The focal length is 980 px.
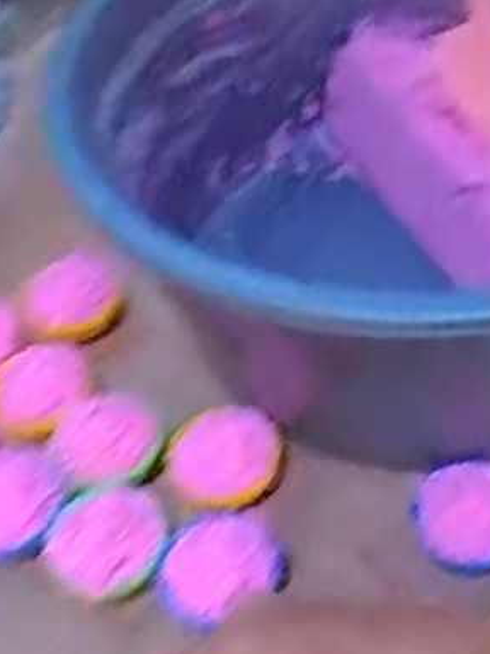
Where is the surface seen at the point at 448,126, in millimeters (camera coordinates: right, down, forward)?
(122, -119, 585)

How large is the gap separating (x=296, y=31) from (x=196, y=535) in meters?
0.368

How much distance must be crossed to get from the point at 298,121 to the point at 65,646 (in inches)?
16.38

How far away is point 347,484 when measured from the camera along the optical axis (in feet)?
1.766

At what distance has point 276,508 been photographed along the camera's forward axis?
51.4cm

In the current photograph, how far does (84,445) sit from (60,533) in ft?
0.177

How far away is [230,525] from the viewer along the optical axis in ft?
1.651

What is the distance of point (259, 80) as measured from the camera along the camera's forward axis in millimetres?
695

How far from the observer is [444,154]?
594 millimetres

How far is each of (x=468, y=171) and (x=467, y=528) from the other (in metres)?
0.215

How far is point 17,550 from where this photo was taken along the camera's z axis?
0.515 meters

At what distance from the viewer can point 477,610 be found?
19.60 inches

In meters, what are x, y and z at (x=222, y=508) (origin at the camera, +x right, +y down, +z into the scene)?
(-0.011, 0.095, 0.511)

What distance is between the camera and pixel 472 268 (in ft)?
1.971

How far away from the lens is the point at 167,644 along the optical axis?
47.5 cm

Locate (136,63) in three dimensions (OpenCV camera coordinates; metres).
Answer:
(-0.061, -0.153, 0.592)
